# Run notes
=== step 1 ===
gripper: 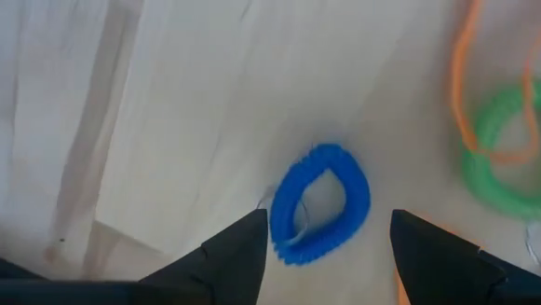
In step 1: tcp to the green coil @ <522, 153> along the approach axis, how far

1.5 centimeters

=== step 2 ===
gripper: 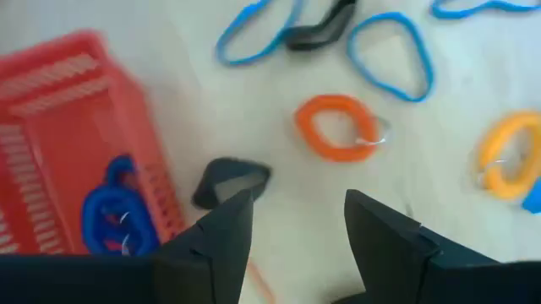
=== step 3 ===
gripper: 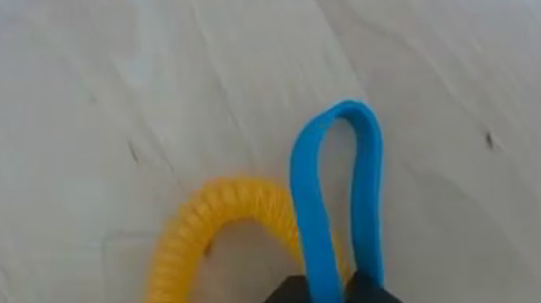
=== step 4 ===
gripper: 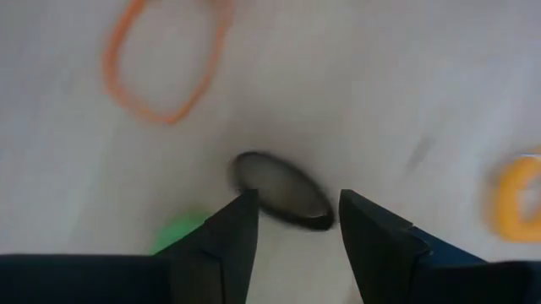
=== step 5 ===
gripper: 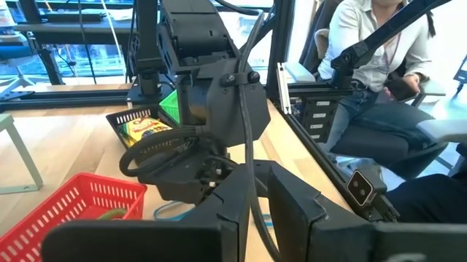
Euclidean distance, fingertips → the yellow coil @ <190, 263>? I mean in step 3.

3.0 centimeters

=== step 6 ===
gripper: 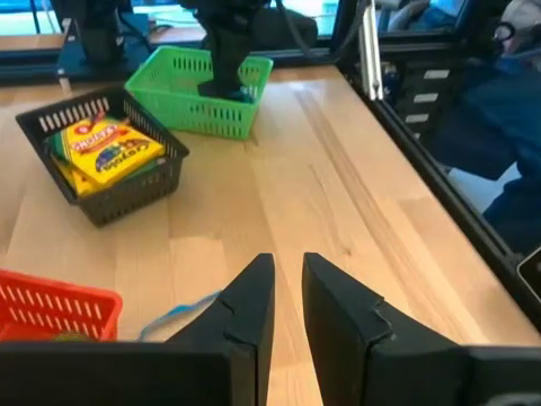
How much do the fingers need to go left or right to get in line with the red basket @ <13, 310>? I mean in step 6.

left by 18.4 centimeters

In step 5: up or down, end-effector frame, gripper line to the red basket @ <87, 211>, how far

down by 17.4 centimeters

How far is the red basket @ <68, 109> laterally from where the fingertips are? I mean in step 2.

left by 16.0 centimeters

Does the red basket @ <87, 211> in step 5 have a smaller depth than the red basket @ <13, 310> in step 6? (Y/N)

N

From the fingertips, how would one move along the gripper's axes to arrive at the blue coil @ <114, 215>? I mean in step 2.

left by 11.8 centimeters, down by 4.6 centimeters, forward by 6.2 centimeters

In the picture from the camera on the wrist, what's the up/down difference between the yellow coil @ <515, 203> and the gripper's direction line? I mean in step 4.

down by 2.3 centimeters

